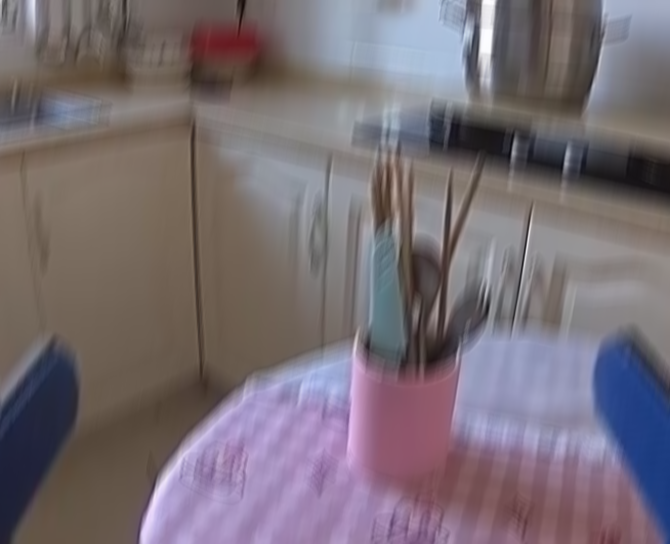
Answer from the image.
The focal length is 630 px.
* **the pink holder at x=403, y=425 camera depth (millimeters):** 456
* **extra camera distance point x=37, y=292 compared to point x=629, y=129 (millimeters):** 219
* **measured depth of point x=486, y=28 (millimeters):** 1104
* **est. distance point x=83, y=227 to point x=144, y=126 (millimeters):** 258
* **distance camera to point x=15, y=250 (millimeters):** 1133
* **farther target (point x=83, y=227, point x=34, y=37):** point x=34, y=37
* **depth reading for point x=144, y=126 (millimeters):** 1296
